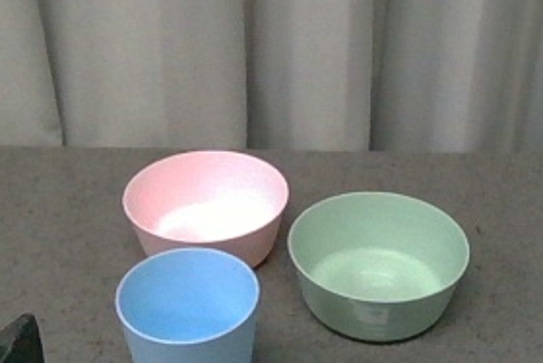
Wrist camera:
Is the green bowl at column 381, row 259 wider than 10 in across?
No
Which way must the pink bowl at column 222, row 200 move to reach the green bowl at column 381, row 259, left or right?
Right
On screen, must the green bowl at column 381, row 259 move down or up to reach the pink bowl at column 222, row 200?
Up
